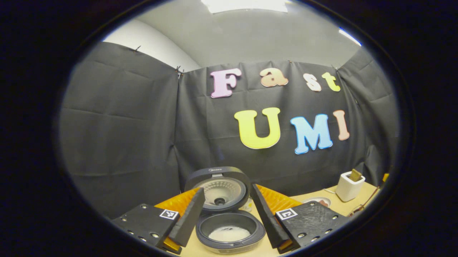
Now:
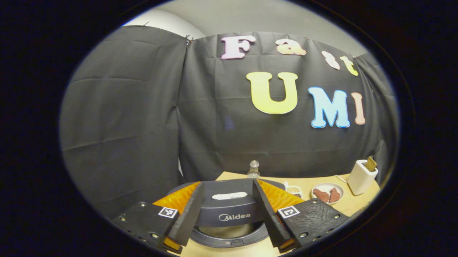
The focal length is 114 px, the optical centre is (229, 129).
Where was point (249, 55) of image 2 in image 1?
[236, 92]
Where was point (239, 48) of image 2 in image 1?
[227, 85]
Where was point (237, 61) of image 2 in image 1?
[225, 99]
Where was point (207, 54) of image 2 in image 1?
[198, 92]
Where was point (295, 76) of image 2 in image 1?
[278, 110]
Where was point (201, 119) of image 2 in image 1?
[197, 156]
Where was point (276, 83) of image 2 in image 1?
[261, 120]
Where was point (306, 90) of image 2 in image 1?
[288, 121]
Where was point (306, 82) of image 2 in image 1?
[288, 113]
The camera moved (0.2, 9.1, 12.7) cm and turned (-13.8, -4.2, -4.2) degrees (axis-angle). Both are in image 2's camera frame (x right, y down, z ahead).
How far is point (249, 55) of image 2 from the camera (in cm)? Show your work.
Match in image 1: (236, 92)
Lens distortion: too large to triangulate
Depth by eye ≈ 70.7 cm
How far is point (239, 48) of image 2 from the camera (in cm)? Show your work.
Match in image 1: (227, 85)
Lens distortion: too large to triangulate
Depth by eye ≈ 72.8 cm
